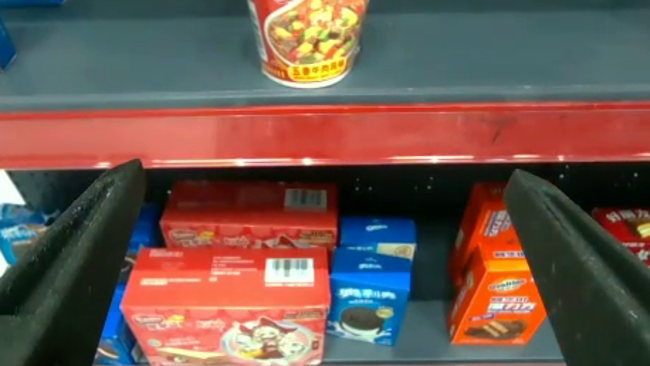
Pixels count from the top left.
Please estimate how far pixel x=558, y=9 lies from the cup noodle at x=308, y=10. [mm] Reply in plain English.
Between pixel x=558, y=9 and the cup noodle at x=308, y=10, the distance is 266 millimetres.

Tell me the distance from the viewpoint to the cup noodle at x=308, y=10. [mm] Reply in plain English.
The distance from the camera to the cup noodle at x=308, y=10 is 288 millimetres.

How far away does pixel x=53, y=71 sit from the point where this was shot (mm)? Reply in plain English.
The camera's distance to pixel x=53, y=71 comes out to 339 millimetres.

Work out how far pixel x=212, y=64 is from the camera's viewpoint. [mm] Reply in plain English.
Along the camera's viewing axis, pixel x=212, y=64 is 349 millimetres out.

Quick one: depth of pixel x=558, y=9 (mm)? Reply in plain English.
In this image, the depth of pixel x=558, y=9 is roughly 434 millimetres.

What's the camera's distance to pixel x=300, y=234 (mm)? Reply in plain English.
Pixel x=300, y=234 lies at roughly 593 millimetres from the camera.

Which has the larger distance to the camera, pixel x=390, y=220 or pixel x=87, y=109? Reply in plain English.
As for pixel x=390, y=220 and pixel x=87, y=109, the farther away is pixel x=390, y=220.

